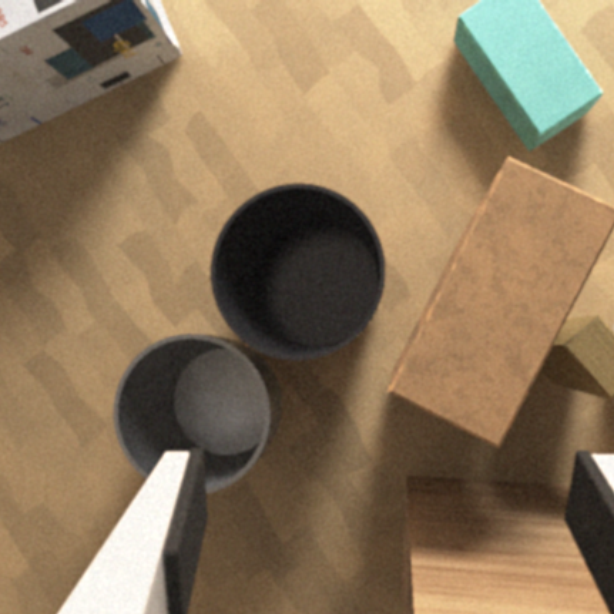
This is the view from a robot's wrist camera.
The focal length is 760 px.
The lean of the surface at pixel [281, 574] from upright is 90 degrees.
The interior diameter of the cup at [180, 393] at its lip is 5 cm.
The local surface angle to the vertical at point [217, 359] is 90 degrees.
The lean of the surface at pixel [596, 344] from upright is 90 degrees.
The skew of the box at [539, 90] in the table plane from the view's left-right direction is 57 degrees.
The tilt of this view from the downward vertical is 7 degrees.
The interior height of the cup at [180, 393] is 5 cm.
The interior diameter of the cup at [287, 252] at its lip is 6 cm.
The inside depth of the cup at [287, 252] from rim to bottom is 6 cm.
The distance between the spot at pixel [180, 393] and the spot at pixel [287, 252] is 7 cm.
